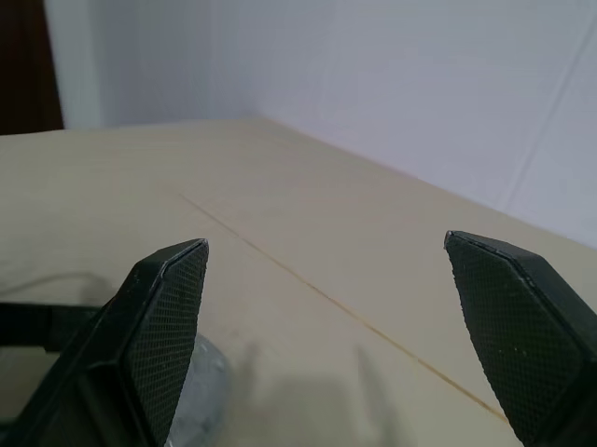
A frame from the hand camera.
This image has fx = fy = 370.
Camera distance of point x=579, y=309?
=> About 0.063 m.
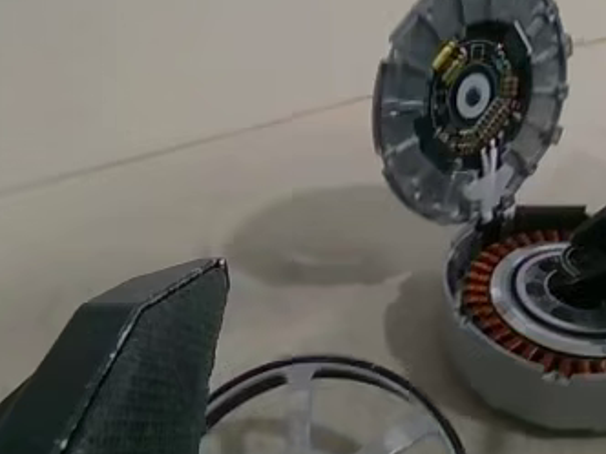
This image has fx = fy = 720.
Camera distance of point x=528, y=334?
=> About 0.213 m.
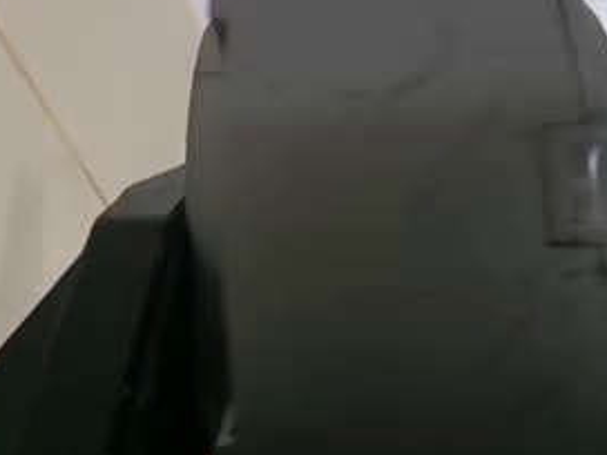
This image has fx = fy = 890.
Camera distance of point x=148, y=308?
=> About 0.071 m.
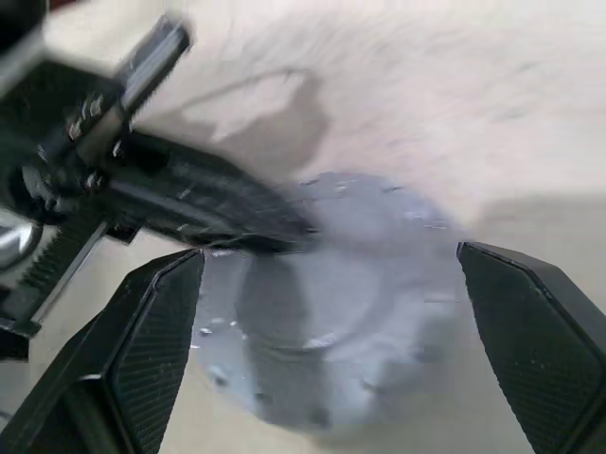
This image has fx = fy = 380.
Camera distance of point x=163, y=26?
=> About 0.124 m.
